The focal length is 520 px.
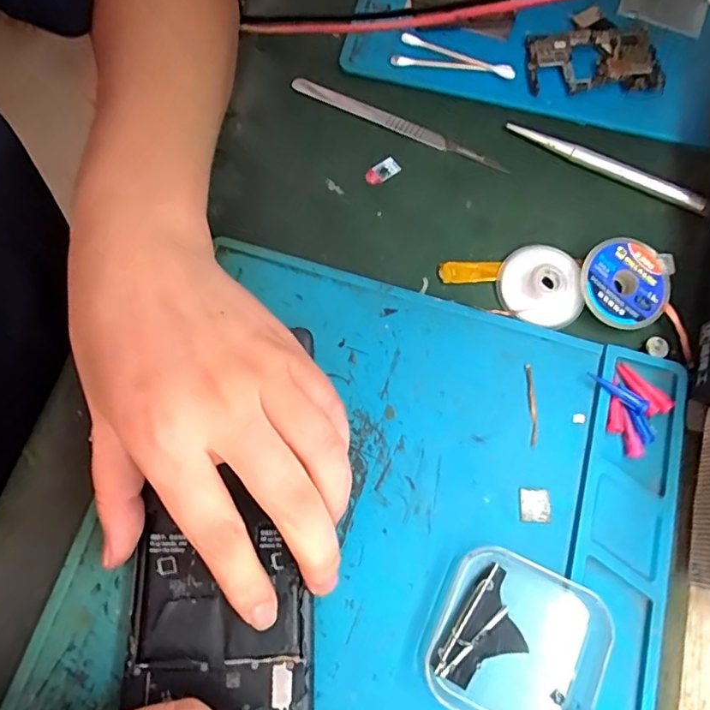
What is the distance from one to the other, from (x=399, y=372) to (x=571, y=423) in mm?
85

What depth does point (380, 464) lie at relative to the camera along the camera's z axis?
0.239m

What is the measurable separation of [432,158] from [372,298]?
0.094m

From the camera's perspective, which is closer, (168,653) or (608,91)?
(168,653)

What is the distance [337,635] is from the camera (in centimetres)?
21.6

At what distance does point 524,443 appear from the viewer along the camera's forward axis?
0.793 ft

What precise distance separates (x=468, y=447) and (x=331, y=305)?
9.6 cm

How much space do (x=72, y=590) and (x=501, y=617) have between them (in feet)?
0.593

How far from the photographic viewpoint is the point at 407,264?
276 mm

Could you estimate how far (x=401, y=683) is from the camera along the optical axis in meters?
0.211

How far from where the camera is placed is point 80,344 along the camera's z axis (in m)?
0.199

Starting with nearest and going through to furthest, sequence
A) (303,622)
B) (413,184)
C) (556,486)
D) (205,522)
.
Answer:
(205,522) → (303,622) → (556,486) → (413,184)

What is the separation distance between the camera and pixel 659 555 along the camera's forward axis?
225 millimetres

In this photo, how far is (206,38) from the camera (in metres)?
0.275

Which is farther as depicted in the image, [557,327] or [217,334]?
[557,327]

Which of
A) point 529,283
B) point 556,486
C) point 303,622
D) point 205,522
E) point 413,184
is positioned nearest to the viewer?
point 205,522

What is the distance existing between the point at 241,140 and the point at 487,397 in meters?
0.202

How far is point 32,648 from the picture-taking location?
0.211m

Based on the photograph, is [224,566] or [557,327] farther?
[557,327]

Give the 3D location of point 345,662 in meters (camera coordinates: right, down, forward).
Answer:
(-0.004, 0.126, 0.213)

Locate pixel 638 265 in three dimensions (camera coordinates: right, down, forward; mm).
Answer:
(142, -45, 260)

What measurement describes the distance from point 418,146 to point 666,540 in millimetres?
234

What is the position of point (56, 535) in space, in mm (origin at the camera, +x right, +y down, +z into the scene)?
(-131, 79, 227)
